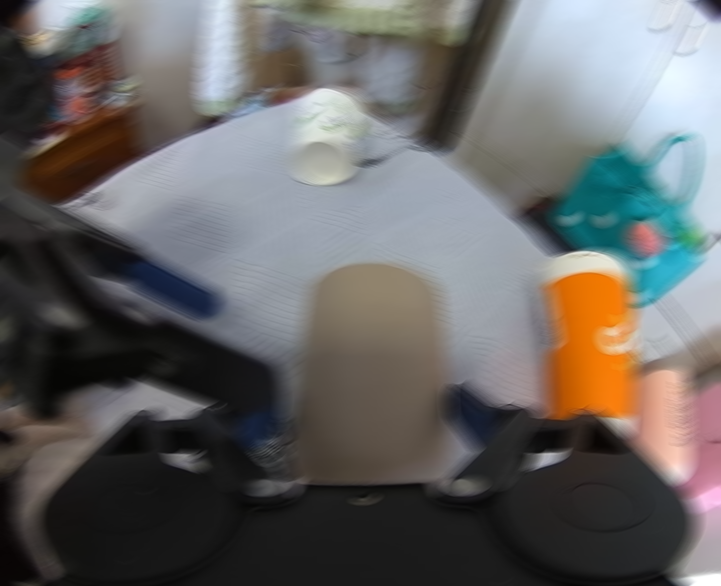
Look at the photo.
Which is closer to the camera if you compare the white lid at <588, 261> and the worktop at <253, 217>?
the white lid
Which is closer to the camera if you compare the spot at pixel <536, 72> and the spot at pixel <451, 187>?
the spot at pixel <451, 187>
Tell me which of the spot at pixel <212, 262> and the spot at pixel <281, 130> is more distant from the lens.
the spot at pixel <281, 130>
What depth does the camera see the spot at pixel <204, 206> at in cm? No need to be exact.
about 25 cm
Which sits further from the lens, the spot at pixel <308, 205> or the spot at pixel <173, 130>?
the spot at pixel <173, 130>
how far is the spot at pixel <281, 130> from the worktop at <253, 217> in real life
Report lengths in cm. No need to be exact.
about 14 cm
